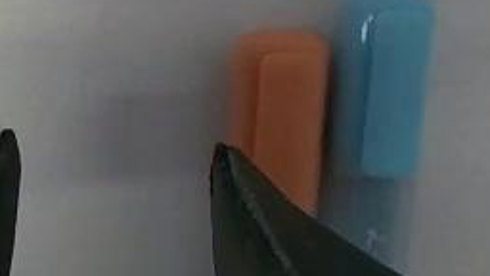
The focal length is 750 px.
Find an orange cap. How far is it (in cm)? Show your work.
Pixel: (282, 108)
Edges: (230, 116), (323, 122)
Apparent size = √((323 − 230)² + (122 − 116)²) = 93 px
Real size ≈ 2.3 cm
Distance from the camera = focal length × real size ÷ apparent size = 750 × 2.3 ÷ 93 = 18.5 cm
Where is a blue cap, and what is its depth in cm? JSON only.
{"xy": [383, 102], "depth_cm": 18.0}
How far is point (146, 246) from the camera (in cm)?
19.3
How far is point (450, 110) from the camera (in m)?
0.197
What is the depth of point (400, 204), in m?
0.192
